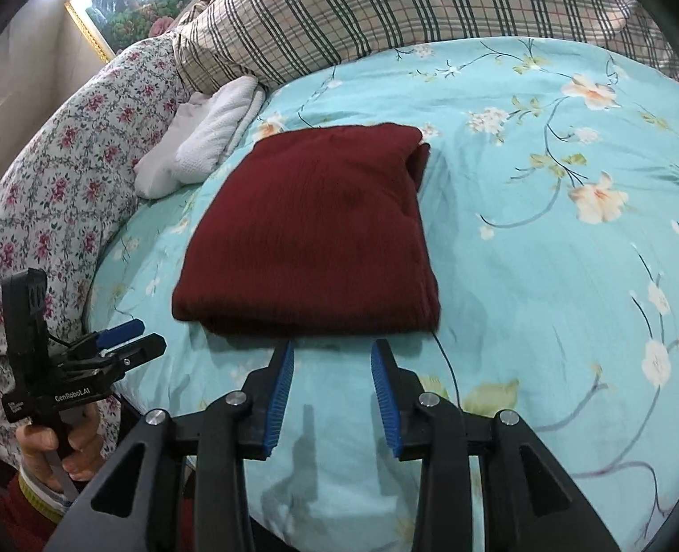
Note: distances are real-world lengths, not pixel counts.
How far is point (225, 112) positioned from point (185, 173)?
0.171 m

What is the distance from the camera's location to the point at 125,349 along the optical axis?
154 millimetres

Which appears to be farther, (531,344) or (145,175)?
(145,175)

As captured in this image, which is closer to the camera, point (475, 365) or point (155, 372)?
point (475, 365)

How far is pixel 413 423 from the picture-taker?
71 millimetres

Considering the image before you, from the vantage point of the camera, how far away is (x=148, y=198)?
56.3 centimetres

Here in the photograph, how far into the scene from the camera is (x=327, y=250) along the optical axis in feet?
0.593

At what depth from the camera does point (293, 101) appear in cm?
48.8

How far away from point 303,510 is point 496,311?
0.180 metres

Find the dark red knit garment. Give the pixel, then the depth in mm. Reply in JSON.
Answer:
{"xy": [307, 232], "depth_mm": 190}

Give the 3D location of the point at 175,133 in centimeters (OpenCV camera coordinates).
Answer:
(-44.7, -39.4, 57.9)

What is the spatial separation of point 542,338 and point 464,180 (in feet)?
0.544

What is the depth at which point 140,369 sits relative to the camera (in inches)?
10.21

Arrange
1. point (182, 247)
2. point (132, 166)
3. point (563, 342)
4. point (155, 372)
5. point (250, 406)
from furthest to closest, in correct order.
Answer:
point (132, 166) → point (182, 247) → point (155, 372) → point (563, 342) → point (250, 406)

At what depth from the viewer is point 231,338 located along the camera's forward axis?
0.746 ft

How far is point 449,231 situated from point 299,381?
0.163 meters

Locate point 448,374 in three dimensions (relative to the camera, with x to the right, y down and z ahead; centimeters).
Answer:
(6.5, 5.9, 14.7)

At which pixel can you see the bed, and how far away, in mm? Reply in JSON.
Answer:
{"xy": [534, 260], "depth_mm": 159}

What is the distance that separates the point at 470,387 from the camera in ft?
0.448
